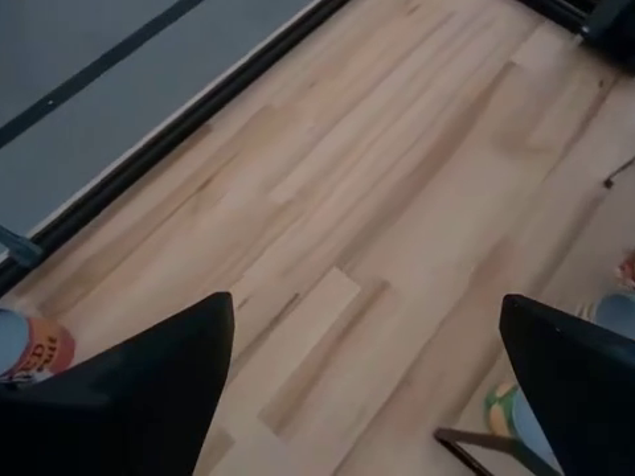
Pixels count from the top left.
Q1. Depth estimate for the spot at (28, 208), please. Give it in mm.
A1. Looks like 1432 mm.

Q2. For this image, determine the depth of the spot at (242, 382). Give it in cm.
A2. 45.1 cm, roughly.

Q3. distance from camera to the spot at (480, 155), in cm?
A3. The depth is 56.2 cm.

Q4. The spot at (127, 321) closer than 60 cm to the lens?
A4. Yes.

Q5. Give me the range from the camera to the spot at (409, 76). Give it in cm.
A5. Somewhere near 60.9 cm.

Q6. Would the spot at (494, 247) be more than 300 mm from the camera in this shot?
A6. Yes.

